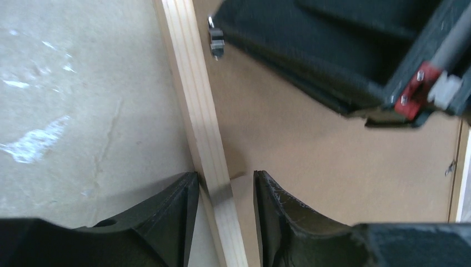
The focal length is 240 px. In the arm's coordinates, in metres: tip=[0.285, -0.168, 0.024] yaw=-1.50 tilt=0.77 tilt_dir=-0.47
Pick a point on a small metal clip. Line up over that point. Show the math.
Small metal clip: pixel (216, 54)
Where the gripper would land: (223, 174)
Gap right in the picture ~ -0.003 m
Gap up in the picture ~ 0.073 m
Picture right, in the arm's axes = (cos(yaw), sin(yaw)) = (cos(-1.50), sin(-1.50)) = (0.071, -0.997)
Picture up, in the arm's axes = (-sin(yaw), cos(yaw)) = (0.997, 0.071)
Move = gap right * picture right + gap up * picture up = -0.003 * (0.071, -0.997) + 0.073 * (0.997, 0.071) = (0.073, 0.008) m
New position = tip + move = (0.285, -0.168) + (0.073, 0.008) = (0.358, -0.160) m
Distance to move = sqrt(0.073**2 + 0.008**2) = 0.073 m
Lined up before the move (within 0.02 m)? 0.073 >= 0.02, so no
